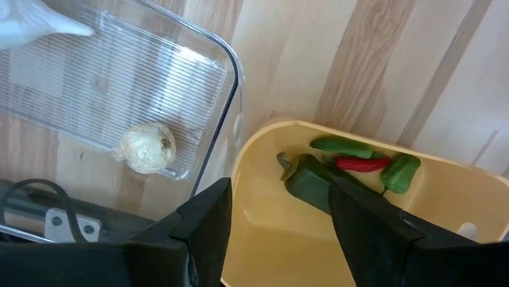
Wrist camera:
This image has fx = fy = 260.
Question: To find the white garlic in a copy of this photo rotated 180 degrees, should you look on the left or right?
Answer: right

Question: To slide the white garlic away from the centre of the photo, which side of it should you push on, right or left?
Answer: right

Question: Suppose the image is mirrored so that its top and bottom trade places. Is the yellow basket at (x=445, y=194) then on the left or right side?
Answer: right

